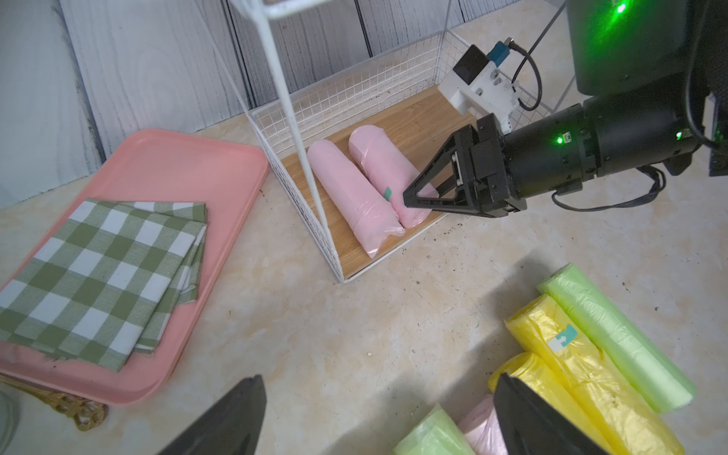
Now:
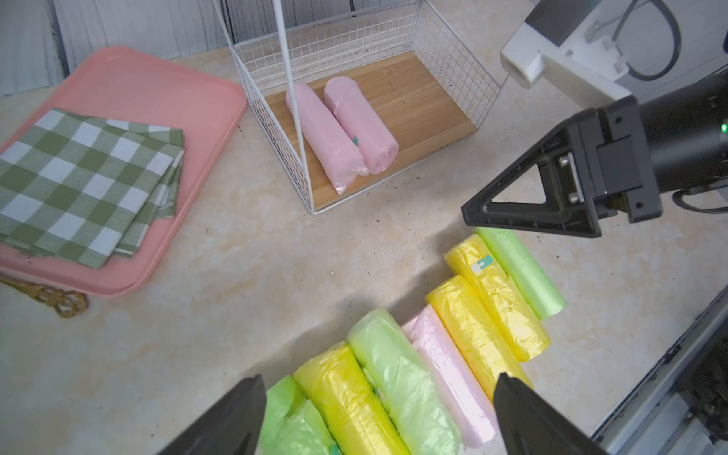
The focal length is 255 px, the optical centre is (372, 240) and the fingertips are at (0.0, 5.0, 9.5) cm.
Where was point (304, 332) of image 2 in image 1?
[341, 436]
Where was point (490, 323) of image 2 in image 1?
[589, 426]
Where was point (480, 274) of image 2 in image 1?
[562, 353]
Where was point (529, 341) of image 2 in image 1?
[652, 452]
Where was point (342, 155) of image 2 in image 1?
[372, 215]
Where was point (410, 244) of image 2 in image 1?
[460, 308]
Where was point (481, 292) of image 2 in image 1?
[568, 379]
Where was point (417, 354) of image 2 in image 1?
out of view
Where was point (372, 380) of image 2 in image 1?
out of view
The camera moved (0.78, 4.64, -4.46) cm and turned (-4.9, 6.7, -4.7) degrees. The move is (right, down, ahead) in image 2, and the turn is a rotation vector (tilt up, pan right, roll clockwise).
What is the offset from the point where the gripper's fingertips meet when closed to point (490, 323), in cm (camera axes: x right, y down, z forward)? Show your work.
Same point in image 1: (589, 426)
Lens distortion: small
Corrected for the turn = (589, 426) rotated by (4.9, -6.7, 4.7) degrees = (520, 395)
Parallax in y = 395 - 323 = 72 px
Pixels from centre = 395 - 240 = 155 px
Depth = (focal length · move down - pixels from centre · move ahead) / parallax = (255 · 4.64 - 155 · (-4.46)) / 72 = (1183.2 - (-691.3)) / 72 = 1874.5 / 72 = 26.0 cm
Right of the camera ≈ 11.9 cm
Down from the camera ≈ 7.9 cm
Offset = (right, down, depth) - fingertips = (11.9, 7.9, 26.0) - (0.0, 5.0, 9.5) = (11.9, 2.9, 16.5) cm
Would the fingertips close on that exact spot? no
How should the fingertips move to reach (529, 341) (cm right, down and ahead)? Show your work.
Same point in image 1: (652, 452)
Lens distortion: small
Corrected for the turn = (652, 452) rotated by (4.9, -6.7, 4.7) degrees = (566, 416)
Parallax in y = 416 - 341 = 75 px
Pixels from centre = 416 - 240 = 176 px
Depth = (focal length · move down - pixels from centre · move ahead) / parallax = (255 · 4.64 - 176 · (-4.46)) / 75 = (1183.2 - (-784.96)) / 75 = 1968.16 / 75 = 26.2 cm
Right of the camera ≈ 16.0 cm
Down from the camera ≈ 9.6 cm
Offset = (right, down, depth) - fingertips = (16.0, 9.6, 26.2) - (0.0, 5.0, 9.5) = (16.0, 4.6, 16.7) cm
Would the fingertips close on that exact spot? no
